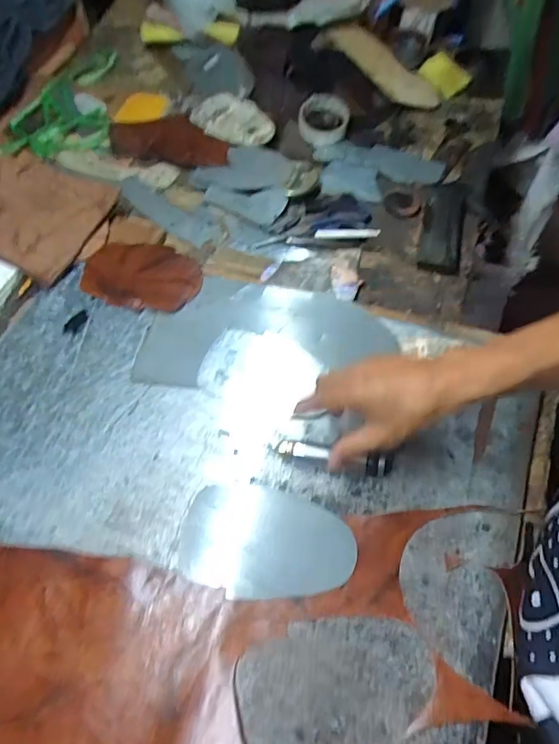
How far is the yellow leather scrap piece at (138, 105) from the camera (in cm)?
88.0
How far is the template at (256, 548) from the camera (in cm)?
45.8
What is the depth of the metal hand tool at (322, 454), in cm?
47.7
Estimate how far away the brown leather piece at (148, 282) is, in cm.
62.3
